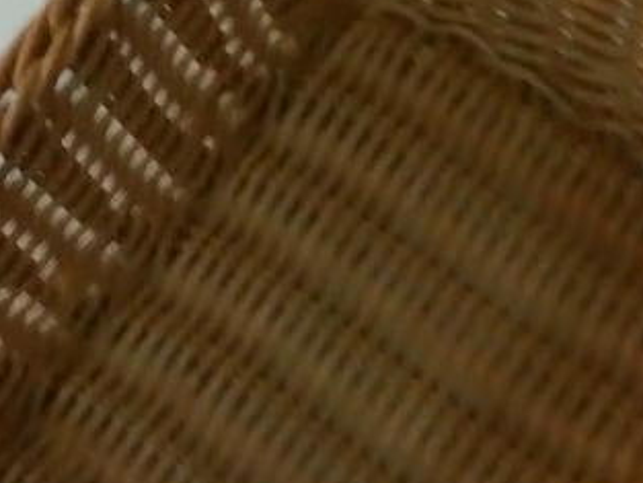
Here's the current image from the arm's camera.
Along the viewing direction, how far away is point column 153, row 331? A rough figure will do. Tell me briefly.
About 32 cm from the camera.
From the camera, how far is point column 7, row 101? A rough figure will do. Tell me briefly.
29 cm.
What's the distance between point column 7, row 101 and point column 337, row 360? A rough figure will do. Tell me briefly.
About 10 cm.
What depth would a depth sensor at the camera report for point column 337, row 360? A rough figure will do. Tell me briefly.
About 30 cm.
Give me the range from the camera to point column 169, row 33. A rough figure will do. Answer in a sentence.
Point column 169, row 33 sits about 31 cm away.
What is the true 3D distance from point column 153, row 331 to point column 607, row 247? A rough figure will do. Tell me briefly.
Roughly 11 cm.
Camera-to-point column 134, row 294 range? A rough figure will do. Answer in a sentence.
I'd say 32 cm.
